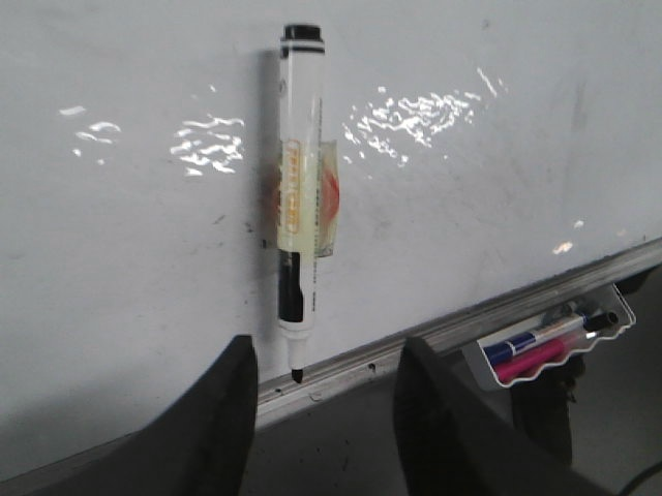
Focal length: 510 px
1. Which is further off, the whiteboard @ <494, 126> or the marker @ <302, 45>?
whiteboard
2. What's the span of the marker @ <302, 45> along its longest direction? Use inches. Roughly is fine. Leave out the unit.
5
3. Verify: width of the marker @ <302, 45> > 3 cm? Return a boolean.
False
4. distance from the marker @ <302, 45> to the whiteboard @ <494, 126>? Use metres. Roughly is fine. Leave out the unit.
0.13
